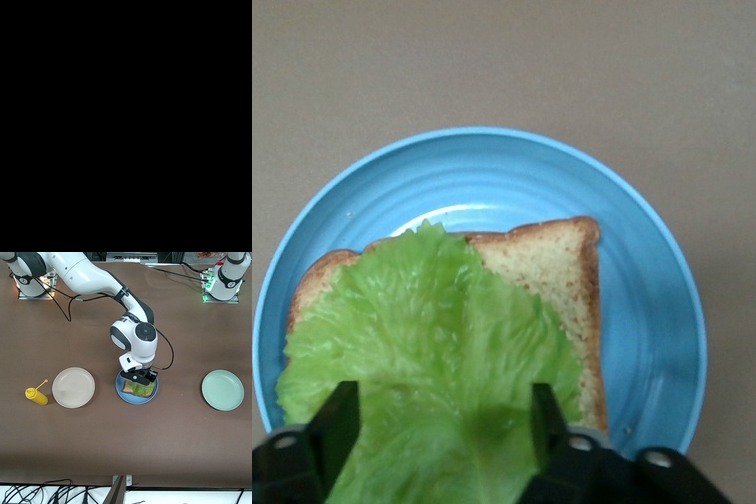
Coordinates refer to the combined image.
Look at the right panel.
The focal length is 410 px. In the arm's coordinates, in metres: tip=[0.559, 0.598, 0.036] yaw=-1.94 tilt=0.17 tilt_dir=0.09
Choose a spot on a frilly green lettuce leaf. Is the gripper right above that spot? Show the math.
Frilly green lettuce leaf: pixel (431, 336)
Where the gripper would land: (449, 398)
Offset right in the picture ≈ -0.008 m
Offset up in the picture ≈ 0.026 m
Picture right, in the arm's axes = (cos(yaw), sin(yaw)) = (cos(-1.94), sin(-1.94)) = (-0.361, -0.933)
Picture up, in the arm's axes = (-sin(yaw), cos(yaw)) = (0.933, -0.361)
Move = offset right × picture right + offset up × picture up = -0.008 × (-0.361, -0.933) + 0.026 × (0.933, -0.361) = (0.027, -0.002) m
Target = tip + move = (0.559, 0.598) + (0.027, -0.002) = (0.586, 0.596) m
Length of the move = √(0.027² + (-0.002)²) = 0.027 m
Lined up (within 0.02 m)? 0.027 ≥ 0.02, so no
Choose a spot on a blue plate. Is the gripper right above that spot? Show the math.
Blue plate: pixel (483, 168)
Where the gripper would land: (449, 398)
Offset right in the picture ≈ 0.014 m
Offset up in the picture ≈ 0.101 m
Picture right, in the arm's axes = (cos(yaw), sin(yaw)) = (cos(-1.94), sin(-1.94)) = (-0.361, -0.933)
Picture up, in the arm's axes = (-sin(yaw), cos(yaw)) = (0.933, -0.361)
Move = offset right × picture right + offset up × picture up = 0.014 × (-0.361, -0.933) + 0.101 × (0.933, -0.361) = (0.089, -0.050) m
Target = tip + move = (0.559, 0.598) + (0.089, -0.050) = (0.648, 0.548) m
Length of the move = √(0.089² + (-0.050)²) = 0.102 m
Lined up (within 0.02 m)? 0.102 ≥ 0.02, so no
